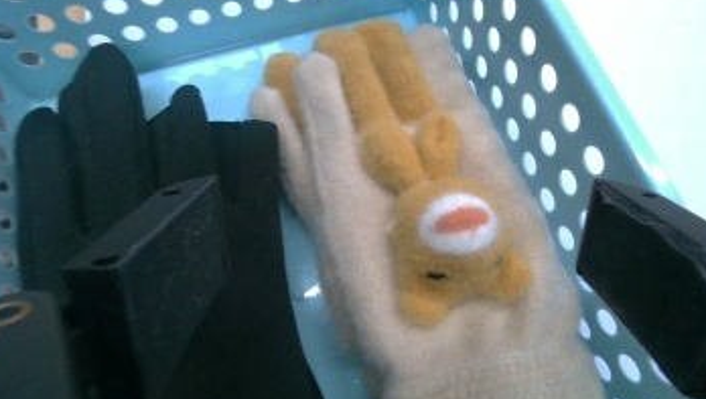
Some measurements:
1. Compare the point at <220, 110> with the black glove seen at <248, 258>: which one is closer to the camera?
black glove seen at <248, 258>
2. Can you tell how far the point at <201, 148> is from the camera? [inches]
6.5
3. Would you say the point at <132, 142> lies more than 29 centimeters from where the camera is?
No
